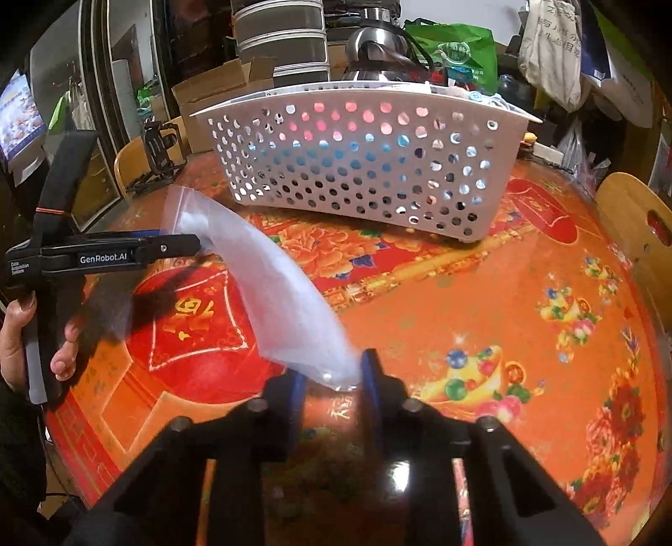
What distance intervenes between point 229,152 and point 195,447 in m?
0.24

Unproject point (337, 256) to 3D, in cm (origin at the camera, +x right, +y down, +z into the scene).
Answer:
(0.4, -2.5, 20.4)

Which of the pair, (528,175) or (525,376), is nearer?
(525,376)

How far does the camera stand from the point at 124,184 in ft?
1.34

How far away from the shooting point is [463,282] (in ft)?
0.57

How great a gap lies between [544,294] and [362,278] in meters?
0.15

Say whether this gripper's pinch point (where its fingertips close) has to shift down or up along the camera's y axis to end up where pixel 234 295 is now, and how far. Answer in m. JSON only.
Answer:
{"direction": "up", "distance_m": 0.031}

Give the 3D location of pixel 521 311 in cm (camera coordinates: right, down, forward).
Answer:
(13.7, 1.7, 15.1)

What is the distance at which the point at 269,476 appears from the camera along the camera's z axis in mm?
102

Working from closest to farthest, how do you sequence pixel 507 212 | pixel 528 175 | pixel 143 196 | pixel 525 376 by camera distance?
pixel 525 376, pixel 507 212, pixel 528 175, pixel 143 196

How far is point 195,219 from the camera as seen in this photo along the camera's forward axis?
0.20 metres

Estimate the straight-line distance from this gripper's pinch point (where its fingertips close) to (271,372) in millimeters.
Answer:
42

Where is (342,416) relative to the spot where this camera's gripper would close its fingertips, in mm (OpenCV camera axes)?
(4, 30, -7)

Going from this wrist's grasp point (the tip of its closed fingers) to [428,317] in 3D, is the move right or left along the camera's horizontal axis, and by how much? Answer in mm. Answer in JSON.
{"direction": "right", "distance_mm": 61}

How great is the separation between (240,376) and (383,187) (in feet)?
0.54

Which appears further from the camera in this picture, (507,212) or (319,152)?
(507,212)

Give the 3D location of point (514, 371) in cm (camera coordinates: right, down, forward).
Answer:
(11.2, 5.1, 12.3)

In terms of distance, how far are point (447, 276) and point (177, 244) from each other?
212mm

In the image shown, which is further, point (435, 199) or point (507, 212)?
point (507, 212)

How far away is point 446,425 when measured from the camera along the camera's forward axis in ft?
0.22

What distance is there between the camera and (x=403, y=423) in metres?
0.07

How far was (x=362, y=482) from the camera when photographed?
0.321ft

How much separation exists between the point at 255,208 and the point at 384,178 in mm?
157

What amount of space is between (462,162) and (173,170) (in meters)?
0.50

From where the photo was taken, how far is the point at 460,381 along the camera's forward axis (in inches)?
5.00

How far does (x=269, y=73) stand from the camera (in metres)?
0.41

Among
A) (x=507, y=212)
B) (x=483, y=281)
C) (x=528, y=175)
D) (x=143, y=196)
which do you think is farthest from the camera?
(x=143, y=196)
